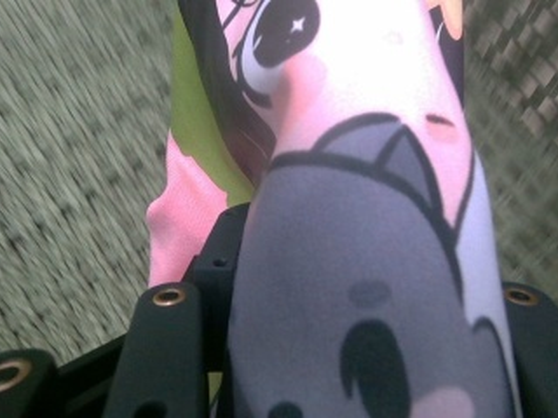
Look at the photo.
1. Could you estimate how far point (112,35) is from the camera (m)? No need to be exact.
0.16 metres.
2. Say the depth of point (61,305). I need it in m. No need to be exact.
0.13 metres.
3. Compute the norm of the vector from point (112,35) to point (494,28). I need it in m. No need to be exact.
0.16 metres.
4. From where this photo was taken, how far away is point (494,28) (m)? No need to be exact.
0.16 metres.
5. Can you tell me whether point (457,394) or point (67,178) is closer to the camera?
Point (457,394).
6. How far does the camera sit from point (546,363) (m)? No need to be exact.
0.06 metres.
